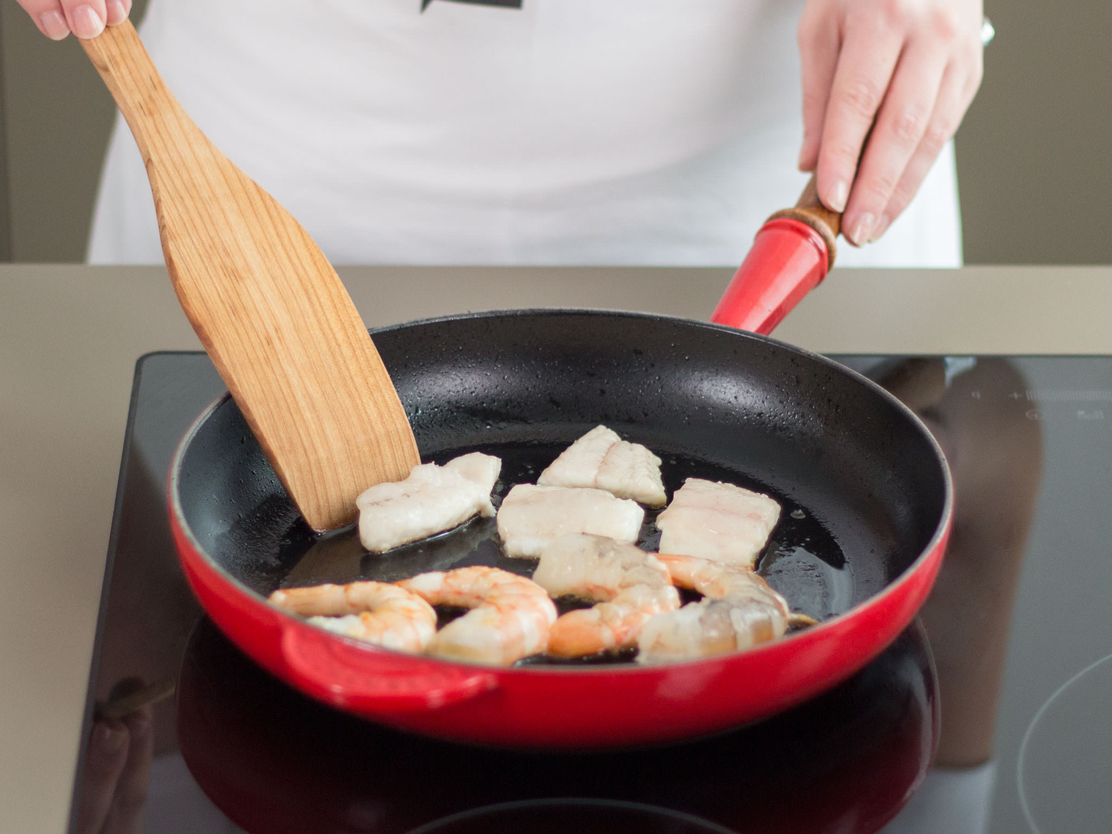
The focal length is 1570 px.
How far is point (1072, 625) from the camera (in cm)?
50.9
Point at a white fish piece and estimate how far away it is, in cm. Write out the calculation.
Location: (563, 517)
Endpoints: (498, 520), (644, 513)
Span in pixels = sqrt((644 - 498)^2 + (520 - 513)^2) = 146 px
Actual span ≈ 5.1 cm
Depth = focal length * actual span / span in pixels = 1570 * 5.1 / 146 = 54.8 cm
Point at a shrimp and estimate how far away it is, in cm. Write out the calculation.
Location: (365, 613)
Endpoints: (271, 594), (435, 626)
Span in pixels = sqrt((435 - 271)^2 + (626 - 594)^2) = 167 px
Actual span ≈ 5.0 cm
Depth = focal length * actual span / span in pixels = 1570 * 5.0 / 167 = 47.0 cm
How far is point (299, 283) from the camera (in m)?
0.570
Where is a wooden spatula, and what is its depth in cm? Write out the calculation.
Location: (264, 306)
Endpoints: (108, 30), (366, 484)
Span in pixels = sqrt((366 - 108)^2 + (484 - 30)^2) = 522 px
Actual span ≈ 18.4 cm
Depth = focal length * actual span / span in pixels = 1570 * 18.4 / 522 = 55.3 cm
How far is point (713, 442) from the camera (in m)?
0.621
